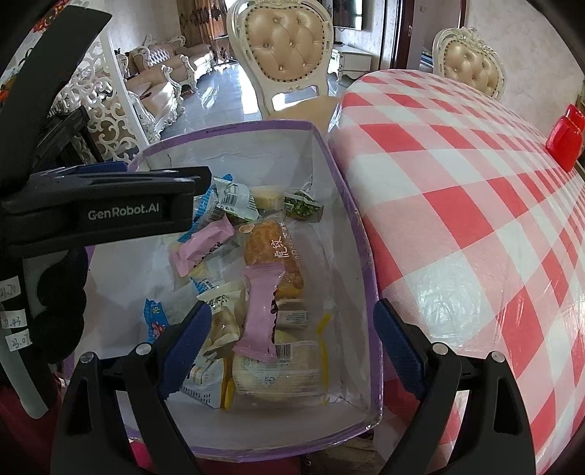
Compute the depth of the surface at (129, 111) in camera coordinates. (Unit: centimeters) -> The surface at (129, 111) sits about 103.4 cm away.
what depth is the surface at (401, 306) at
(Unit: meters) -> Depth: 0.117 m.
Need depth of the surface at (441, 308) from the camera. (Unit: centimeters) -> Maybe 11.0 cm.
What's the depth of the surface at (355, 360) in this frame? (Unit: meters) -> Its depth is about 0.154 m.
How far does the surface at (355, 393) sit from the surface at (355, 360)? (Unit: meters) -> Close to 0.030 m.
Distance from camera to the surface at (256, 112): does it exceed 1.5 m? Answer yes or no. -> Yes
